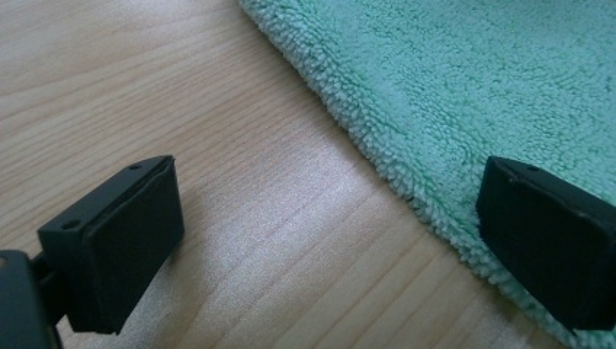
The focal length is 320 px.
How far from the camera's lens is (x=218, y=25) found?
5.13 inches

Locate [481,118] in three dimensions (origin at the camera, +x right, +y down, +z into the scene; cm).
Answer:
(5.7, -1.8, 10.1)

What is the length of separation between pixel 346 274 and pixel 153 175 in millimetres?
59

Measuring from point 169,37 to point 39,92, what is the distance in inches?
2.00

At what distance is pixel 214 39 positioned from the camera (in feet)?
0.417

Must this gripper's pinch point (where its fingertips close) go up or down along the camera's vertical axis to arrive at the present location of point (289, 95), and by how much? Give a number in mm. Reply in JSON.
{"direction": "up", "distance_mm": 36}

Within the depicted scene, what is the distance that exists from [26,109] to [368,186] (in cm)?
12.3

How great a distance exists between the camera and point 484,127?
0.328 ft

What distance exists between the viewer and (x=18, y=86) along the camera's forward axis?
4.53 inches

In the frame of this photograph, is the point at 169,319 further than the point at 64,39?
No

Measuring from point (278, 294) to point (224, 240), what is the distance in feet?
0.074

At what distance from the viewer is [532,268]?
71mm

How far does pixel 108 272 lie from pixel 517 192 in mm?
90

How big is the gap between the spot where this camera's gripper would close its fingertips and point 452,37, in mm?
73

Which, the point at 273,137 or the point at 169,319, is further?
the point at 273,137

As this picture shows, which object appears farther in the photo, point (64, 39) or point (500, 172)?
point (64, 39)

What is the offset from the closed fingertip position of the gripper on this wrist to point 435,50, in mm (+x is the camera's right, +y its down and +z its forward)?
(36, -51, 1)

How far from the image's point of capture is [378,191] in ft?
0.330

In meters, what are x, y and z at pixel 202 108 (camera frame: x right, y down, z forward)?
(-0.038, -0.024, 0.114)

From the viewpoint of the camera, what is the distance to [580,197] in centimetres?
6.5

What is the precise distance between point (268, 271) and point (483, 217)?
6.2 centimetres

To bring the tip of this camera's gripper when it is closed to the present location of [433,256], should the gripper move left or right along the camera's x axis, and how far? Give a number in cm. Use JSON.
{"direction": "right", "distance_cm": 2.8}

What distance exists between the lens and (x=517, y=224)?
74 millimetres

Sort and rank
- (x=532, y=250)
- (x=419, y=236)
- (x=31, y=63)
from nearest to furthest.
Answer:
(x=532, y=250) < (x=419, y=236) < (x=31, y=63)

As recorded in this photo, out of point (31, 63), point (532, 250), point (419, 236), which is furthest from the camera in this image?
point (31, 63)

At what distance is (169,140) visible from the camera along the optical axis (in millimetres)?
108

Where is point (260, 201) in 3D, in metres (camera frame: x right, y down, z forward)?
(-0.014, 0.009, 0.100)
